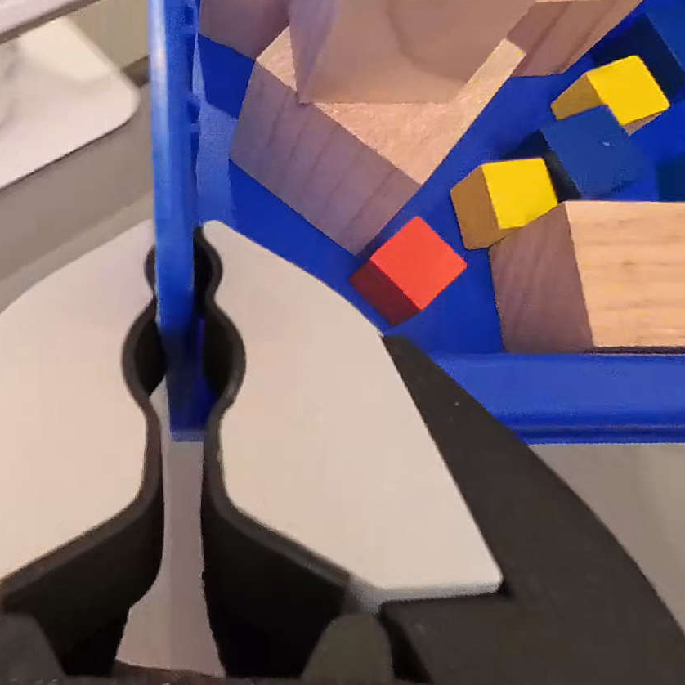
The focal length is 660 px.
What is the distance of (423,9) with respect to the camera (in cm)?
13.7

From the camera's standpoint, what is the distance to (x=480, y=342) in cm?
21.1

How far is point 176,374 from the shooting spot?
0.377 feet

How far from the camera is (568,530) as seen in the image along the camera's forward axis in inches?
3.08

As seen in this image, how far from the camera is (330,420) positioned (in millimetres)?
85

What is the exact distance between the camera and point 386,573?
0.228 ft

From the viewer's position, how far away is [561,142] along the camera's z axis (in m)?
0.209
